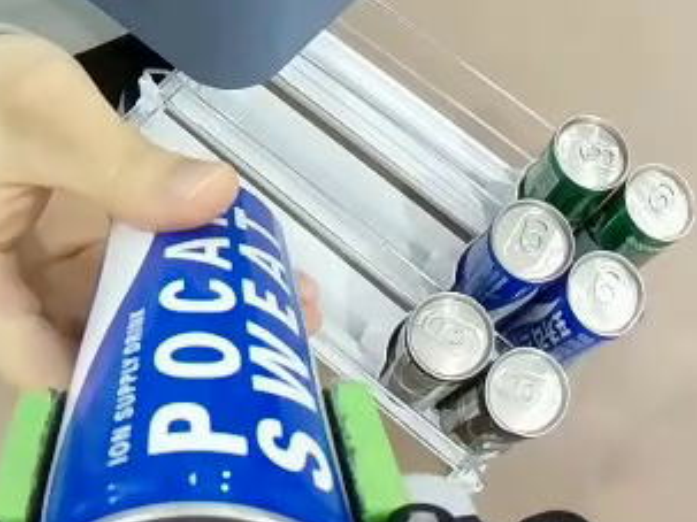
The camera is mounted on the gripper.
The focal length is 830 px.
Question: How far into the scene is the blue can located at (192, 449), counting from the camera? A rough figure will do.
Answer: around 11 cm

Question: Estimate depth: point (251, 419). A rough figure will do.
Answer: around 12 cm

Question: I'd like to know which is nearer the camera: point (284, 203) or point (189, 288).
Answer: point (189, 288)

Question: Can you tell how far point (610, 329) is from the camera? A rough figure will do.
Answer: around 47 cm

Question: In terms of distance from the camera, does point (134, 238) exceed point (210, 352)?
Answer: yes

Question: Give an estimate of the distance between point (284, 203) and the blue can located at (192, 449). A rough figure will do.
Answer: around 51 cm

